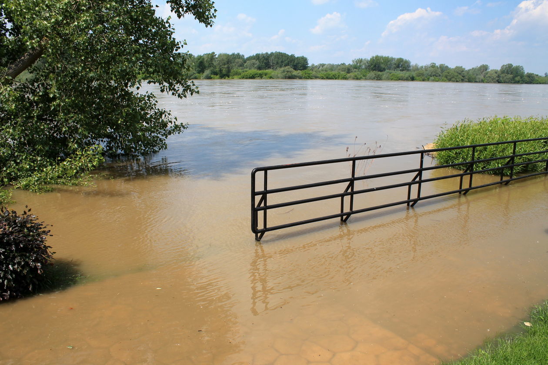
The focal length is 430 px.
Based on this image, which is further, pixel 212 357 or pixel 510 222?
pixel 510 222

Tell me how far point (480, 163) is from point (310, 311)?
364 inches

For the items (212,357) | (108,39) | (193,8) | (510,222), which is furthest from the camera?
(193,8)

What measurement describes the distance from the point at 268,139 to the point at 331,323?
15.5 m

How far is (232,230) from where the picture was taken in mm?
7598

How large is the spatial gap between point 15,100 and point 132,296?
702cm

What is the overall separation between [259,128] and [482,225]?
16.7m

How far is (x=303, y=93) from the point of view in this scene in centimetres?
5512

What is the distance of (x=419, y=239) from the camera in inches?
277

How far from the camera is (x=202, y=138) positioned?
19.6 meters

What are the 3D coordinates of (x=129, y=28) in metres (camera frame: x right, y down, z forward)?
(-3.52, -3.75, 10.57)

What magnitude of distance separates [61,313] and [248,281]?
2.18m

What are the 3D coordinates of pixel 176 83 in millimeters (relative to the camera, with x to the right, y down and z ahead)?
(-2770, -2801, 12320)

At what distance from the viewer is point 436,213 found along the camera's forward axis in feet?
27.7

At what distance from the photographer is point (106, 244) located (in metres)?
6.89

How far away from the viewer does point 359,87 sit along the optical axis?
74.6 metres

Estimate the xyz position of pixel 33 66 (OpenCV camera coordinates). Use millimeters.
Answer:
(-6216, -2993, 11234)

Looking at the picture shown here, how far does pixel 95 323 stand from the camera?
455 centimetres

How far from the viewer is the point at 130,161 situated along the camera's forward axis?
46.5 feet

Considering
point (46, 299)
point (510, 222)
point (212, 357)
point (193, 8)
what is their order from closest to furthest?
point (212, 357), point (46, 299), point (510, 222), point (193, 8)

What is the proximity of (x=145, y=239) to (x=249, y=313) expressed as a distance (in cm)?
306

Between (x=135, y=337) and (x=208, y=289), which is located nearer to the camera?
(x=135, y=337)
